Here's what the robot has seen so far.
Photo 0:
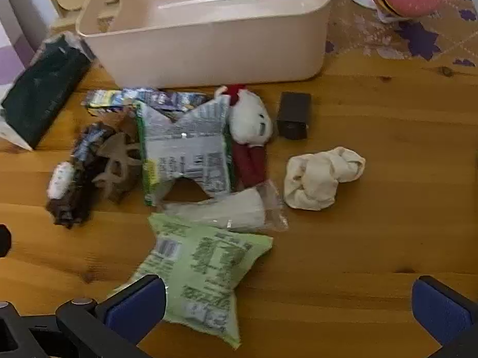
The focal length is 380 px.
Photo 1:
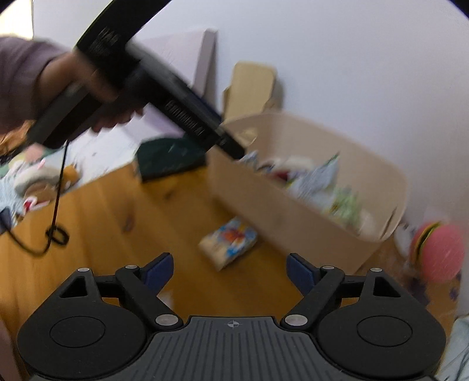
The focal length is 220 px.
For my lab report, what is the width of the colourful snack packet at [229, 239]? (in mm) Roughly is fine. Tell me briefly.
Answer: Somewhere near 50 mm.
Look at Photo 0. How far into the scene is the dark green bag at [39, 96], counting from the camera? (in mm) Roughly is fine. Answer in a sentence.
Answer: It's about 441 mm away.
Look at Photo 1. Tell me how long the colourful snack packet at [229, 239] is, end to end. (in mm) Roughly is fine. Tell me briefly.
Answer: Roughly 74 mm.
